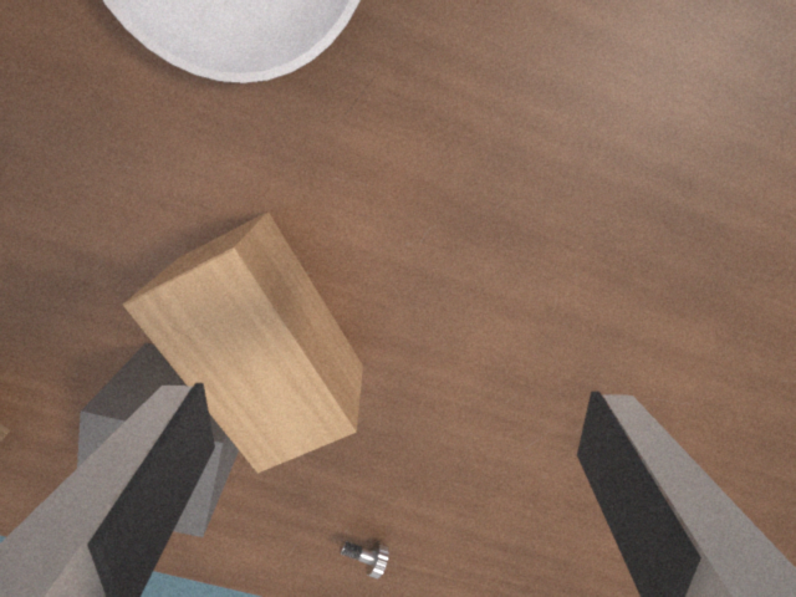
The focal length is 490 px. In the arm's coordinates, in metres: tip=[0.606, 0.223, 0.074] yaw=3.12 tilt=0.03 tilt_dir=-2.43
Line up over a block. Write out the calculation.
Block: pixel (255, 343)
Where the gripper would land: (393, 221)
Error right in the image ≈ -0.051 m
Error up in the image ≈ -0.034 m
Image right, in the arm's axes = (cos(yaw), sin(yaw)) = (cos(3.12), sin(3.12)) = (-1.000, 0.022)
Image up, in the arm's axes = (-sin(yaw), cos(yaw)) = (-0.022, -1.000)
Move = error right × image right + error up × image up = -0.051 × (-1.000, 0.022) + (-0.034) × (-0.022, -1.000) = (0.052, 0.033) m
Target = tip + move = (0.606, 0.223) + (0.052, 0.033) = (0.658, 0.256) m
Length of the move = √(0.052² + 0.033²) = 0.062 m
Already lined up (within 0.02 m)? 0.062 ≥ 0.02, so no
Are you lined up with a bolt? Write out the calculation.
Bolt: pixel (368, 556)
Where the gripper would land: (393, 221)
Error right in the image ≈ -0.011 m
Error up in the image ≈ -0.199 m
Image right, in the arm's axes = (cos(yaw), sin(yaw)) = (cos(3.12), sin(3.12)) = (-1.000, 0.022)
Image up, in the arm's axes = (-sin(yaw), cos(yaw)) = (-0.022, -1.000)
Move = error right × image right + error up × image up = -0.011 × (-1.000, 0.022) + (-0.199) × (-0.022, -1.000) = (0.015, 0.199) m
Target = tip + move = (0.606, 0.223) + (0.015, 0.199) = (0.621, 0.422) m
Length of the move = √(0.015² + 0.199²) = 0.200 m
Lined up (within 0.02 m)? 0.200 ≥ 0.02, so no
